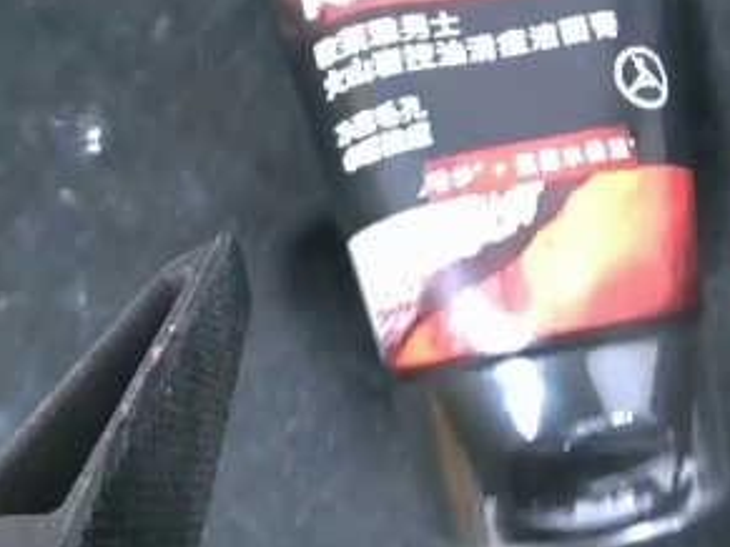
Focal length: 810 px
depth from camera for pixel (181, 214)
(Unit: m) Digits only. 0.146
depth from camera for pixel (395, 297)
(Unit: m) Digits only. 0.111
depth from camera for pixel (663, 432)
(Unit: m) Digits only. 0.102
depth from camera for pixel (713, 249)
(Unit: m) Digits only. 0.141
